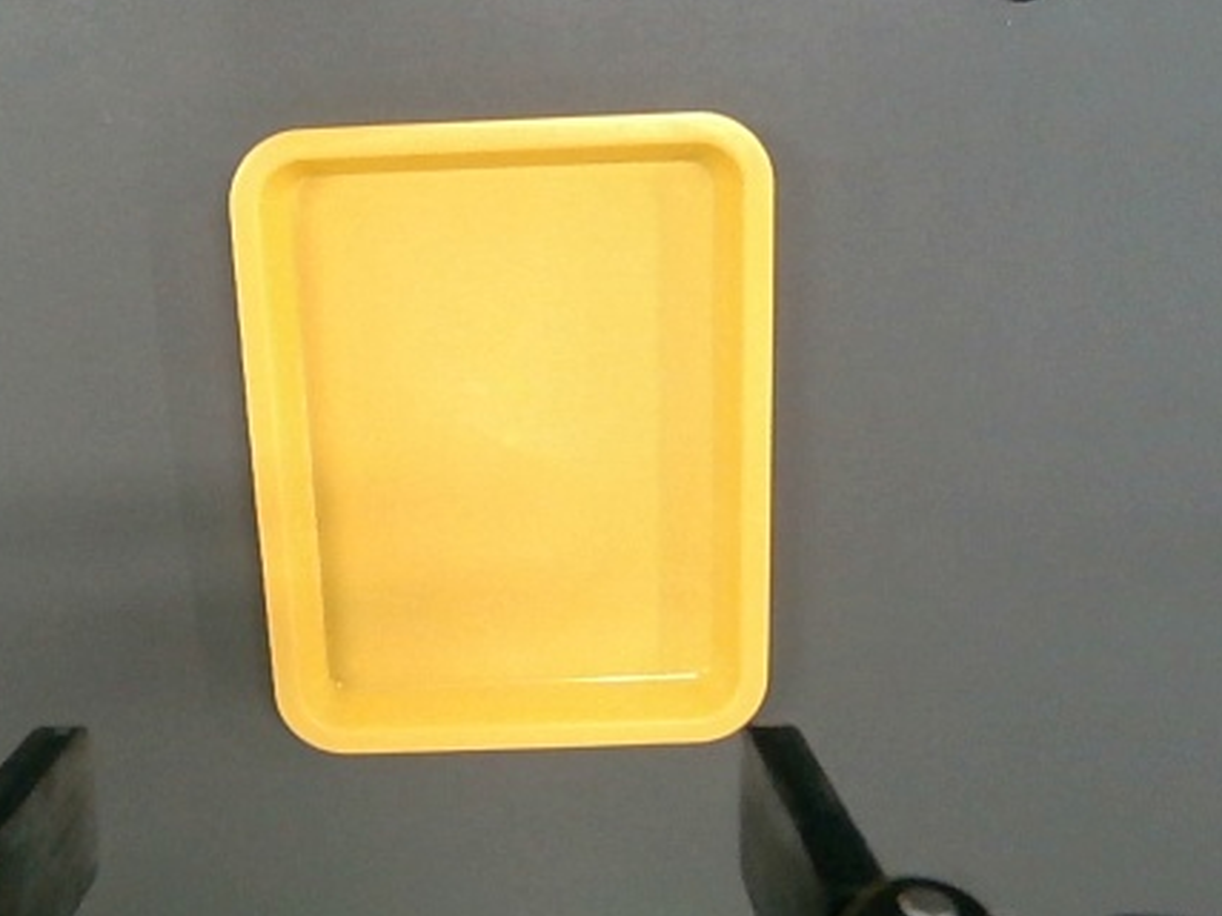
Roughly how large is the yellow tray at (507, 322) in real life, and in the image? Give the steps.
Actual size ≈ 33.0 cm
Edges: (499, 124), (523, 744)
Apparent size = sqrt((523 - 499)^2 + (744 - 124)^2) = 620 px
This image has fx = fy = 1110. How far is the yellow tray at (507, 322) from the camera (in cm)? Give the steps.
Depth = focal length * actual size / apparent size = 1110 * 33.0 / 620 = 59.1 cm
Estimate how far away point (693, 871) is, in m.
0.640
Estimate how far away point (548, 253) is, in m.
0.567
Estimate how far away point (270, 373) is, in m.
0.557
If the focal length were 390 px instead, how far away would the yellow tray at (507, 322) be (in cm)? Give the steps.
Depth = focal length * actual size / apparent size = 390 * 33.0 / 620 = 20.8 cm
